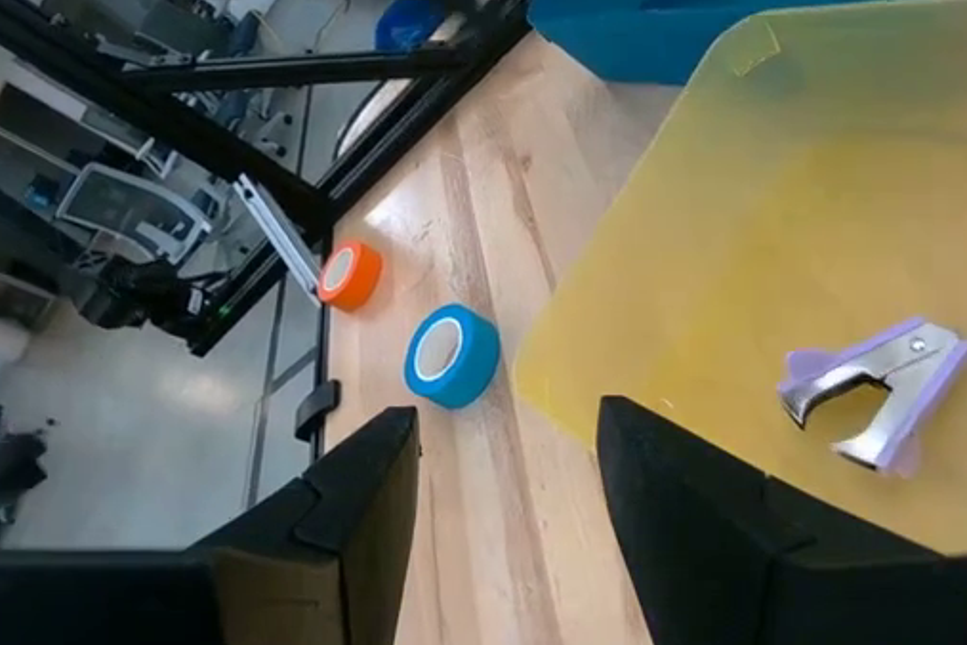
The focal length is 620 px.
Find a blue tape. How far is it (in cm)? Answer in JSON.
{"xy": [452, 353], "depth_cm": 37.2}
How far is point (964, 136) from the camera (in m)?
0.232
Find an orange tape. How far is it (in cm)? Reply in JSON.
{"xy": [348, 273], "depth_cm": 53.1}
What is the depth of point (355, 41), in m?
3.322
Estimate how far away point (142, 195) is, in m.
3.183
